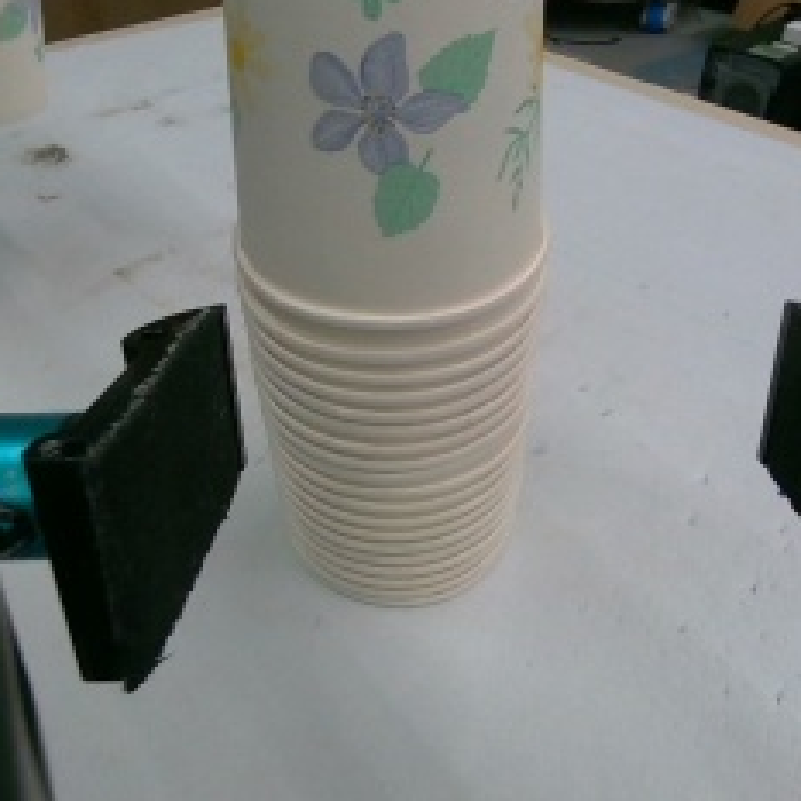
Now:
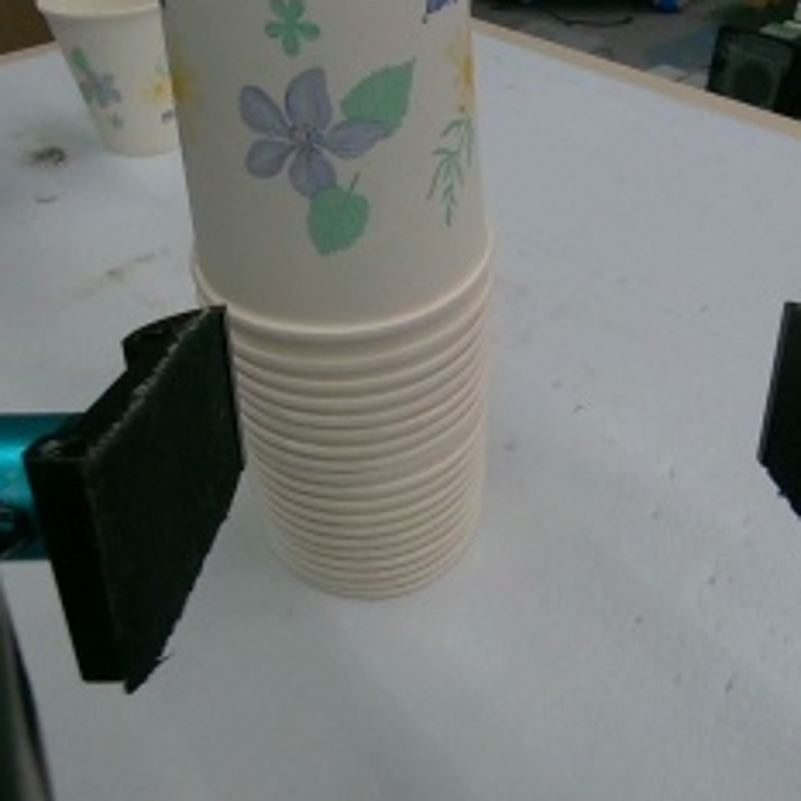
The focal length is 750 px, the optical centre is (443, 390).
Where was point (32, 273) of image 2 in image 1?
[36, 271]
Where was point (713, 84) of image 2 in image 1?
[702, 102]
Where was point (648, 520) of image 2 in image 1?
[684, 527]
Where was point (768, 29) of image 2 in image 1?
[756, 49]
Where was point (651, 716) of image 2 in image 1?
[702, 730]
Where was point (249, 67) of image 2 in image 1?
[324, 31]
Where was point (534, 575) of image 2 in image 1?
[572, 583]
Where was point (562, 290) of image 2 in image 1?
[582, 295]
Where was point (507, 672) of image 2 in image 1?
[549, 683]
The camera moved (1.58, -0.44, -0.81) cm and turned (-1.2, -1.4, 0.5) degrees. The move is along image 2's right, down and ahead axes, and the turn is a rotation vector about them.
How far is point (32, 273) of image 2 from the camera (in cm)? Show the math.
Match in image 1: (36, 271)
Lens distortion: small
With the camera's turn undone = (36, 271) rotated by (1.2, 1.4, -0.5) degrees = (57, 260)
Parallax in x = 57 - 32 = 25 px
Pixels from centre = 57 - 443 = -386 px
Depth = (focal length * move right - pixels from centre * move ahead) / parallax = (750 * 1.58 - (-386) * (-0.81)) / 25 = (1185 - 312.66) / 25 = 872.34 / 25 = 34.9 cm
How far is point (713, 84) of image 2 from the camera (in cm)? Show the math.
Match in image 1: (702, 102)
Lens distortion: small
With the camera's turn undone = (702, 102) rotated by (1.2, 1.4, -0.5) degrees = (722, 79)
Parallax in x = 722 - 713 = 9 px, too small to triangulate
Estimated depth ≈ 154.3 cm
